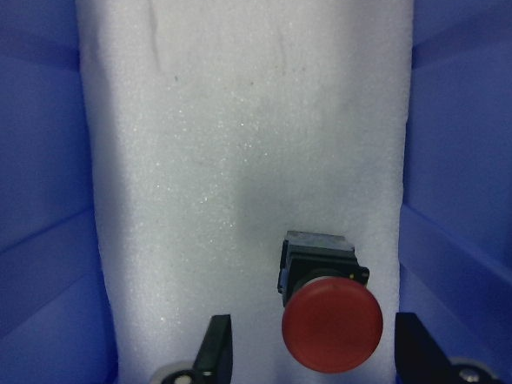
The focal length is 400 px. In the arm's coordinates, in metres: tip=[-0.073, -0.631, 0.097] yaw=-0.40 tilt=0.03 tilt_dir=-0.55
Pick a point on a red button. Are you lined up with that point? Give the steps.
Red button: pixel (333, 317)
Going straight down, the gripper lands at: (311, 335)
Offset right in the image ~ 0.008 m
Offset up in the image ~ 0.013 m
Image right, in the arm's axes = (cos(yaw), sin(yaw)) = (cos(-0.40), sin(-0.40)) = (0.921, -0.389)
Image up, in the arm's axes = (-sin(yaw), cos(yaw)) = (0.389, 0.921)
Move = offset right * image right + offset up * image up = 0.008 * (0.921, -0.389) + 0.013 * (0.389, 0.921) = (0.012, 0.009) m
Target = tip + move = (-0.073, -0.631) + (0.012, 0.009) = (-0.061, -0.622) m
Length of the move = sqrt(0.012**2 + 0.009**2) = 0.015 m
Lined up (within 0.02 m)? 0.015 < 0.02, so yes
